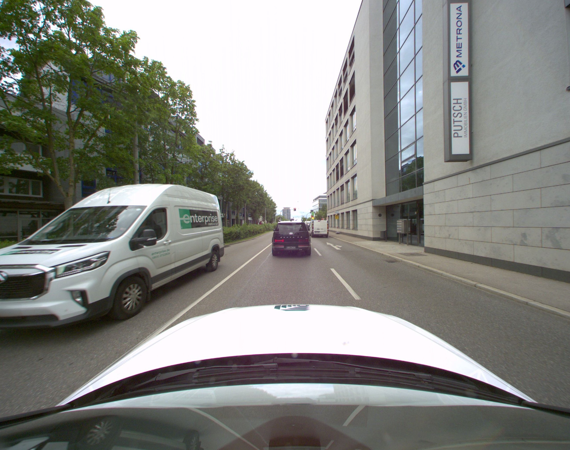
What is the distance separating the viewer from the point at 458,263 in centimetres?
734

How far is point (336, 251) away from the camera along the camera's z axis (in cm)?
1197

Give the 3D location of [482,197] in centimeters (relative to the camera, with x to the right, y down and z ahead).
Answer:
(647, -86, 714)

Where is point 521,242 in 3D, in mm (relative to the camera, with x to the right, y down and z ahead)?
(6456, 503, 5911)

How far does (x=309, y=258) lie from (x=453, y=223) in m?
5.86

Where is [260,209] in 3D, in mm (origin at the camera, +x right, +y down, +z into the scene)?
(-8752, -4339, 66033)

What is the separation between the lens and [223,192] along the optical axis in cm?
3244

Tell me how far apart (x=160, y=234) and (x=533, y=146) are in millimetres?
9811

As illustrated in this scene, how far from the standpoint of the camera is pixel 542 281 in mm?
5076

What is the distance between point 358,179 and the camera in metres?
20.5

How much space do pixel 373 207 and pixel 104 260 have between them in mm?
16874

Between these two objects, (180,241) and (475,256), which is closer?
(180,241)

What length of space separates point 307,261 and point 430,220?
6119 millimetres

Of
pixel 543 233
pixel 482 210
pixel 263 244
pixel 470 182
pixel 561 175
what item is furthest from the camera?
pixel 263 244

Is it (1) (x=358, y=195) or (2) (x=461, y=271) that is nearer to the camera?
(2) (x=461, y=271)

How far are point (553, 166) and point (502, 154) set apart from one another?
148 cm

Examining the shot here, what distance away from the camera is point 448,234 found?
8750 mm

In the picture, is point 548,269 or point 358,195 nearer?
point 548,269

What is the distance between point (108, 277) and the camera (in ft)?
11.3

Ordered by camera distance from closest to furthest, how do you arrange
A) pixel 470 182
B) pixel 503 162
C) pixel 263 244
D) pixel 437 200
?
pixel 503 162 → pixel 470 182 → pixel 437 200 → pixel 263 244

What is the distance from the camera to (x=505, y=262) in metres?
6.37

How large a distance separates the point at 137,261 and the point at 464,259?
33.1 ft

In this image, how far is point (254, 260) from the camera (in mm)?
9348
